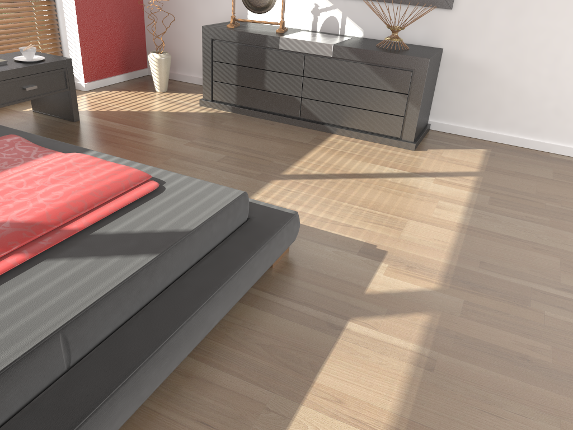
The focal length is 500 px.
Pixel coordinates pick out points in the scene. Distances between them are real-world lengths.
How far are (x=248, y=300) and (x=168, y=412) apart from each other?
54 centimetres

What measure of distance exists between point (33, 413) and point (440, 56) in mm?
3271

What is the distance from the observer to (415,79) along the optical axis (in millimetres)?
3205

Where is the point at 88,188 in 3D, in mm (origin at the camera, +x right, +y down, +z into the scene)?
(-696, -94, 1747)

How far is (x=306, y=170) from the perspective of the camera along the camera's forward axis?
295cm

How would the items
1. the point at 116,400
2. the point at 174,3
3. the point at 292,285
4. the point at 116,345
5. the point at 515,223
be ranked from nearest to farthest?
the point at 116,400
the point at 116,345
the point at 292,285
the point at 515,223
the point at 174,3

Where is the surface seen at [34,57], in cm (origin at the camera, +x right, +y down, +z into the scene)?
(-162, -102, 320)

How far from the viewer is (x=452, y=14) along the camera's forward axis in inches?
136

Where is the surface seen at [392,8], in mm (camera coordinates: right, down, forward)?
(773, -1504, 3618)

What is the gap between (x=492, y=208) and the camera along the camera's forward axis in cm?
266

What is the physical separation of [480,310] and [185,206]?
1.17 meters

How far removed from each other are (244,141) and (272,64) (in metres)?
0.69

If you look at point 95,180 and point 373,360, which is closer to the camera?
point 373,360

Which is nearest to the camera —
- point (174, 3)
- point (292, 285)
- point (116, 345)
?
point (116, 345)

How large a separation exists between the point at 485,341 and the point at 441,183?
4.50 ft

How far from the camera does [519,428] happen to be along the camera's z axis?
1400 millimetres

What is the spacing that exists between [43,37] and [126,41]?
748mm

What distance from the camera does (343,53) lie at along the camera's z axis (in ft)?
11.0

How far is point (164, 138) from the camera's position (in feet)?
10.8

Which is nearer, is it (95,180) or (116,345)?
(116,345)

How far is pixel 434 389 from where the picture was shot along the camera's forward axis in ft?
4.94

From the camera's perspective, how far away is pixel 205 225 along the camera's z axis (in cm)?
170
